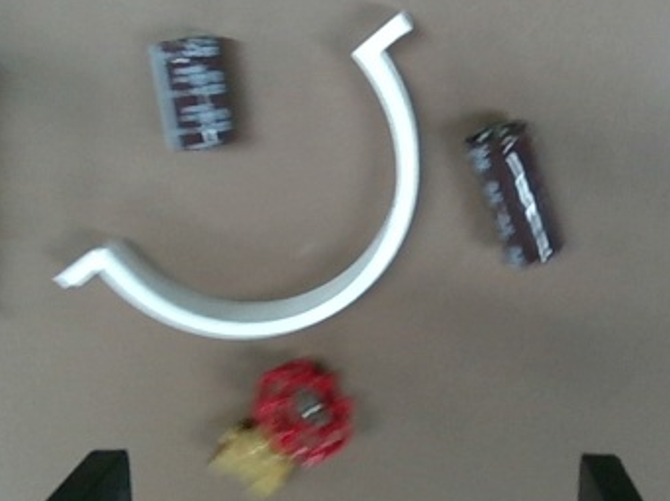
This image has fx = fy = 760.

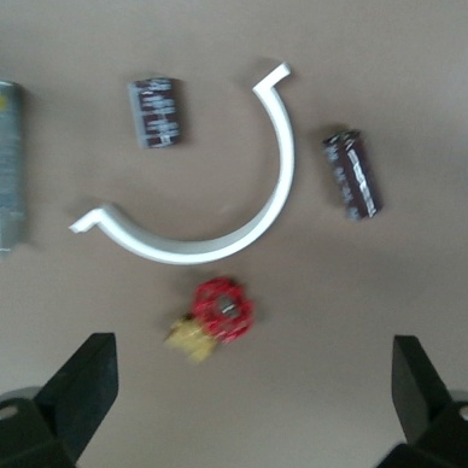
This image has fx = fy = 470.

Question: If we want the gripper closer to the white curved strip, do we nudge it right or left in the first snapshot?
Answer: Left.

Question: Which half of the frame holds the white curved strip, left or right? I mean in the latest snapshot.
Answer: Left.

